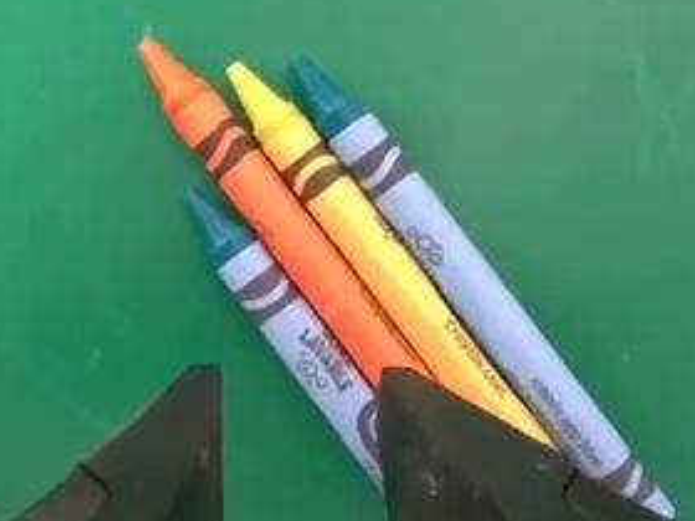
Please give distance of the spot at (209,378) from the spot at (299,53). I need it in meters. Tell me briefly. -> Measured point to point, the spot at (209,378) and the spot at (299,53) are 0.058 meters apart.
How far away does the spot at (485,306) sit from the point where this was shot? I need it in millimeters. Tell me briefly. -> Relative to the camera, the spot at (485,306) sits at a depth of 127 millimeters.
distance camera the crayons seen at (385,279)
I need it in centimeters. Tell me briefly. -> From where the picture was taken, the crayons seen at (385,279) is about 12.5 centimeters away.
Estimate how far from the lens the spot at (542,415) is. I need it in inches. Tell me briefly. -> The spot at (542,415) is at a depth of 5.1 inches.
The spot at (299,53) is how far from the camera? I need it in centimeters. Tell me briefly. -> The spot at (299,53) lies at roughly 13.0 centimeters from the camera.
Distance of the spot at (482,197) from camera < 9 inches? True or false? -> true
